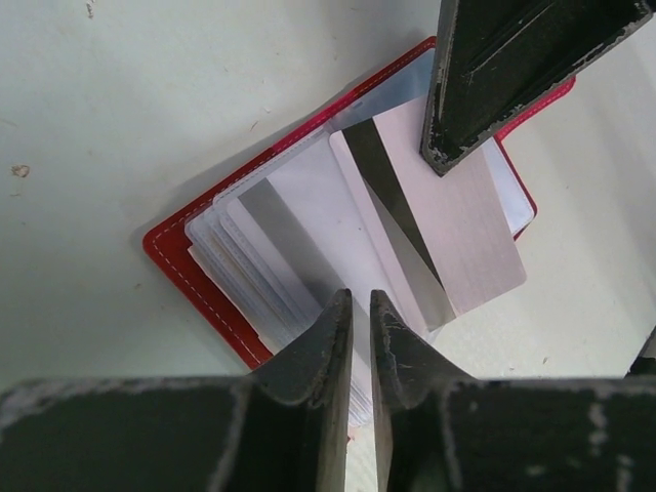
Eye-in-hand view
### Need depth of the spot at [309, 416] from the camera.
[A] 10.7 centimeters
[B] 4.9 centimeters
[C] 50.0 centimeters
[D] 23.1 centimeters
B

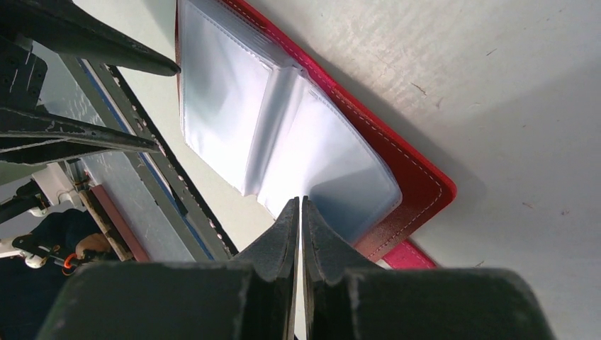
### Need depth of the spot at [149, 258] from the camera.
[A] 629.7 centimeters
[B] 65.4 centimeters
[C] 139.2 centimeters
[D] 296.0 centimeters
B

